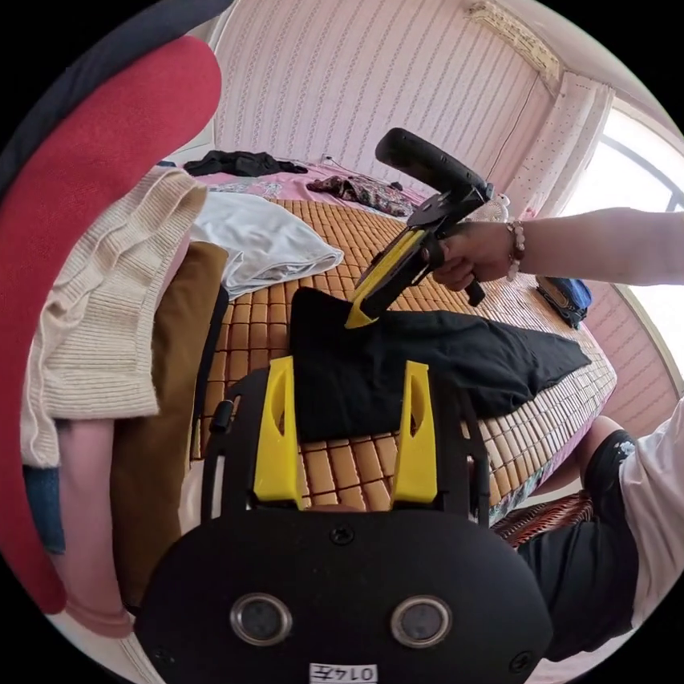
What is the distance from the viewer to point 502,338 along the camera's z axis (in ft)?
1.21

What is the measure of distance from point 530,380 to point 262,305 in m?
0.45

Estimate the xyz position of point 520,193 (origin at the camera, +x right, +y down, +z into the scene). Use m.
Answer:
(1.577, -1.373, 1.372)

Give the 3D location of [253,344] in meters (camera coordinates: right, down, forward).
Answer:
(-0.097, 0.002, 0.239)

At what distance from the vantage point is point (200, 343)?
0.15m

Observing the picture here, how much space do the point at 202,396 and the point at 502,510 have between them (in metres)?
0.36

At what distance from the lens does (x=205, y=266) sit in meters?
0.18

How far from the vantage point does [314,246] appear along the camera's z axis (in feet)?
1.05

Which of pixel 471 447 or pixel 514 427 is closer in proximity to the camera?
pixel 471 447

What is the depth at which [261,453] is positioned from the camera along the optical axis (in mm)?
68

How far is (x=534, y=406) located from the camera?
287mm

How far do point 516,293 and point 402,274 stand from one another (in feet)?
2.32

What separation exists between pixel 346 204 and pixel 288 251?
513 mm

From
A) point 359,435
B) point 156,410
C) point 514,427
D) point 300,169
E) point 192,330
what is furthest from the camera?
point 300,169

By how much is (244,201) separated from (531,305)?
0.90m

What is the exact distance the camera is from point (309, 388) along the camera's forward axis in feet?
0.68

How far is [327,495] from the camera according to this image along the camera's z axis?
160 mm

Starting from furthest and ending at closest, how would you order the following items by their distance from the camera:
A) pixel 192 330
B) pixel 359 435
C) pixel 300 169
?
pixel 300 169 → pixel 359 435 → pixel 192 330

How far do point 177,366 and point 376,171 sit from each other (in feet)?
6.08

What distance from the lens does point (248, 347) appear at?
0.770 feet

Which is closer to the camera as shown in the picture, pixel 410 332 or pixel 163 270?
pixel 163 270

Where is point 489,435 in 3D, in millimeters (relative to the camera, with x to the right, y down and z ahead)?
(183, 113, 228)
